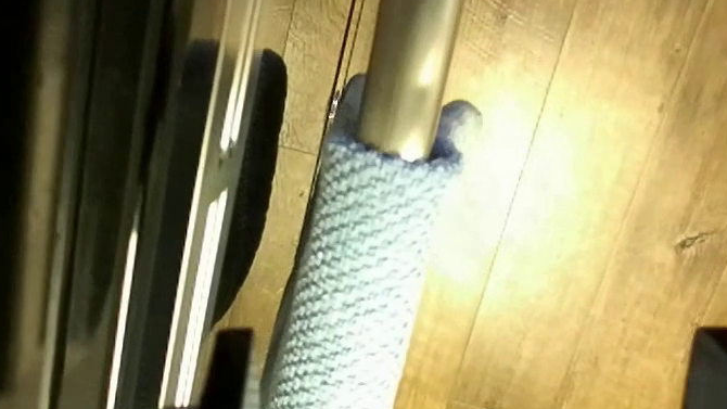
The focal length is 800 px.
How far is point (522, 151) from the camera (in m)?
1.069
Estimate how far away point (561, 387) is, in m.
1.185
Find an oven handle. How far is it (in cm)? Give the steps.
Pixel: (421, 12)
Edge pixels: (378, 13), (457, 27)
Size in the image = sqrt((457 - 378)**2 + (27 - 13)**2) = 80 px
Real size ~ 2.2 cm
Distance = focal length * real size / size in the image = 800 * 2.2 / 80 = 22.0 cm
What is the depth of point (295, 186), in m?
1.118
